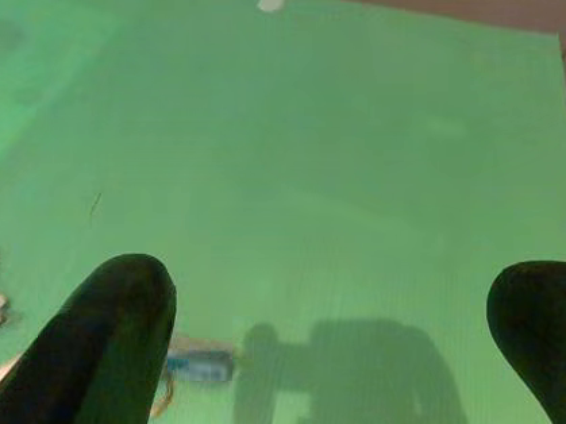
The surface at (x=515, y=78) is at a depth of 40.0cm.
The camera depth at the blue tag seen at (x=195, y=363) is 23.9cm.
From the viewpoint of this photo, the surface at (x=91, y=324) is 7.5cm away.
Going straight from the surface at (x=7, y=57) to the blue tag seen at (x=195, y=363) covers 26.7cm.
Relative to the camera, the surface at (x=393, y=114) sits at a depth of 36.7cm.
Of the surface at (x=95, y=99) and the surface at (x=49, y=407), the one in front from the camera's view is the surface at (x=49, y=407).
The front-to-back separation from the surface at (x=65, y=309) back to the surface at (x=7, y=57) is 29.8cm.
